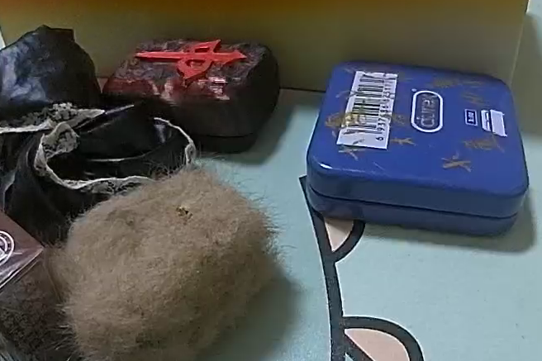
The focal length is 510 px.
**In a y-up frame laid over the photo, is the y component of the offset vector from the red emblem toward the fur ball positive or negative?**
negative

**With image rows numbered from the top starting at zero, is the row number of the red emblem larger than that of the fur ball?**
no

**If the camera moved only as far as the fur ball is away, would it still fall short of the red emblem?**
yes

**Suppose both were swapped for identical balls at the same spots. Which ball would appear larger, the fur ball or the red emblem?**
the fur ball

